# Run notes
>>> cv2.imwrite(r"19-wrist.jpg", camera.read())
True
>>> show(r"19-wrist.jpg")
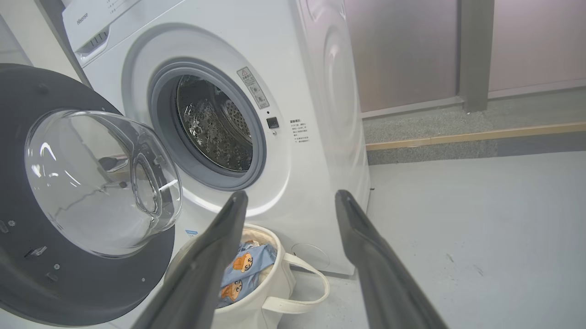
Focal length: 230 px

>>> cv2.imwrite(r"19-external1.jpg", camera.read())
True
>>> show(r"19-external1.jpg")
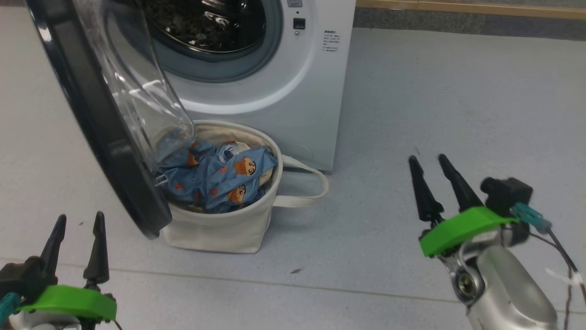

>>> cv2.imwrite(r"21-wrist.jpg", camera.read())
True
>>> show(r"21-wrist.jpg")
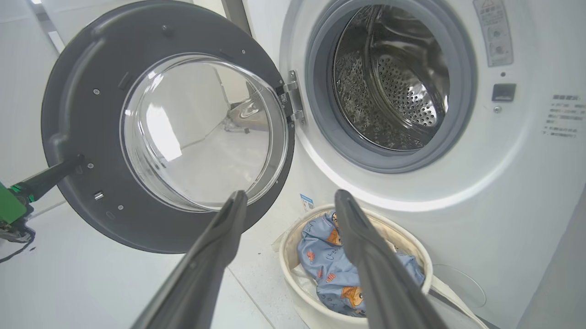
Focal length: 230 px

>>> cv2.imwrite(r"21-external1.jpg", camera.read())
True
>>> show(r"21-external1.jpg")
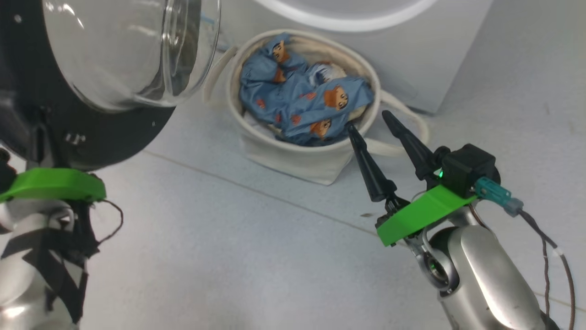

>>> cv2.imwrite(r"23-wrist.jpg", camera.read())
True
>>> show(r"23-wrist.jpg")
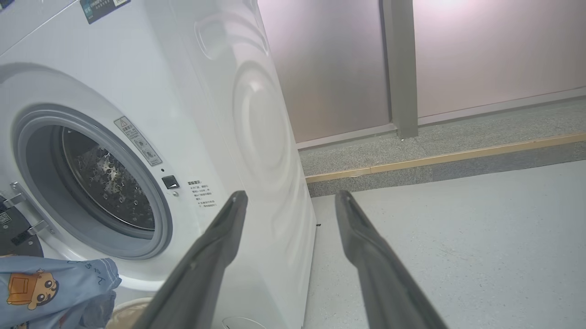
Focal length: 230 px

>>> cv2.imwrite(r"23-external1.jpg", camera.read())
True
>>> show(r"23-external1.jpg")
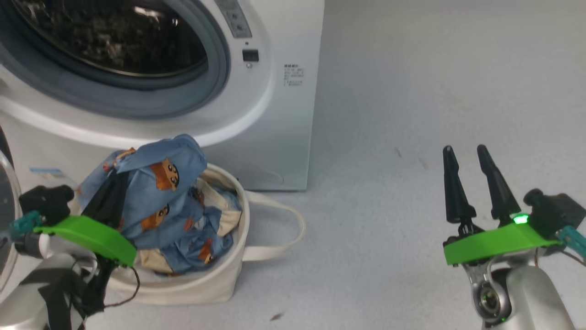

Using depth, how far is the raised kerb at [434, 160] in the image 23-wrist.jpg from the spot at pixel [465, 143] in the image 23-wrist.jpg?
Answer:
Just about 16.6 cm.
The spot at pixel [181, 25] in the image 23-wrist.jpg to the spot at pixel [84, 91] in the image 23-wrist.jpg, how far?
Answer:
Roughly 17.3 cm.
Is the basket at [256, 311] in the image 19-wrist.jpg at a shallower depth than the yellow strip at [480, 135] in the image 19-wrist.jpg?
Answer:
yes
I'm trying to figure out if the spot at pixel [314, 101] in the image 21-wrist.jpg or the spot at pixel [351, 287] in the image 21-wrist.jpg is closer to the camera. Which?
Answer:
The spot at pixel [351, 287] in the image 21-wrist.jpg, I think.
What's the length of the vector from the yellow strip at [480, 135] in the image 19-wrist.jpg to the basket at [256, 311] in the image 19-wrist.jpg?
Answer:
It's about 102.9 cm.
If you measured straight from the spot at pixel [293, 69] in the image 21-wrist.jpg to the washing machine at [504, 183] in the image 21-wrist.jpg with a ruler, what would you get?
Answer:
Roughly 45.9 cm in a straight line.
